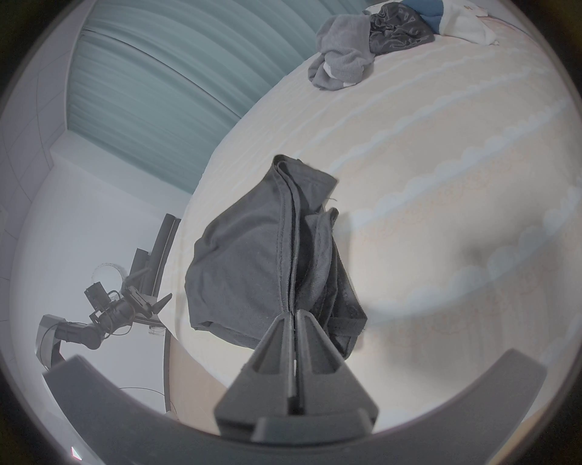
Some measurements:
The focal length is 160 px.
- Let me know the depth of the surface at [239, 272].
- Close to 17.7 centimeters.
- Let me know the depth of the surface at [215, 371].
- Close to 17.8 centimeters.
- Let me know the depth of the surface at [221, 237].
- Close to 21.7 centimeters.
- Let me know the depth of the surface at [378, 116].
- Close to 14.6 centimeters.
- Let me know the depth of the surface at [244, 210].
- Close to 21.5 centimeters.
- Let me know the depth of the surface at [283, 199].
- Close to 15.8 centimeters.
